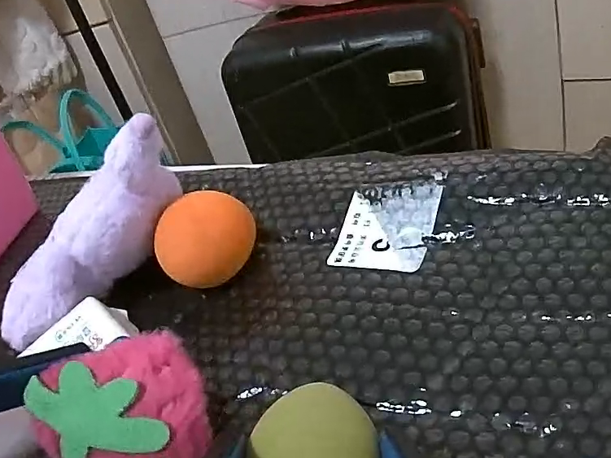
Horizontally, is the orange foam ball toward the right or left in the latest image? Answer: Left
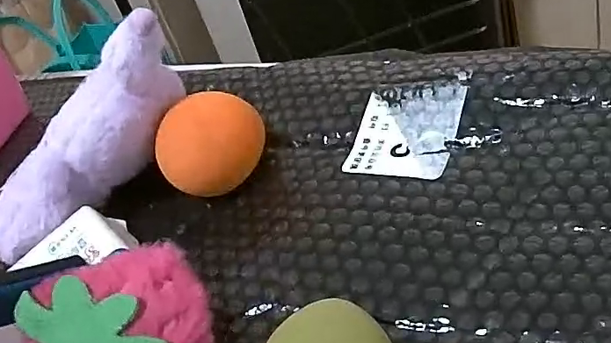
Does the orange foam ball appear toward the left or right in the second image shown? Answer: Left
